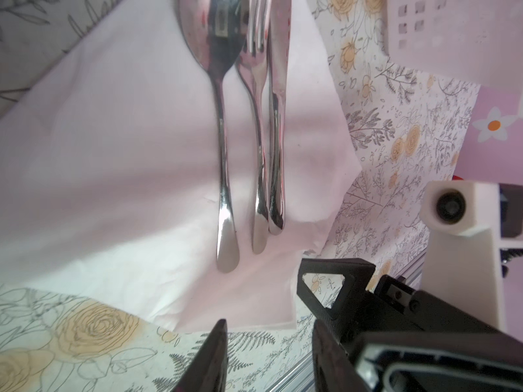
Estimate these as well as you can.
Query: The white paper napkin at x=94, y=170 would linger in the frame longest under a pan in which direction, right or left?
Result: Left
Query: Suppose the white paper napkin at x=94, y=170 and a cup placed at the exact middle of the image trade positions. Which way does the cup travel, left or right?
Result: Left
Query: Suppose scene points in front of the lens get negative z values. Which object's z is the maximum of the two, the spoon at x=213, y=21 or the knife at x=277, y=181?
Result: The spoon
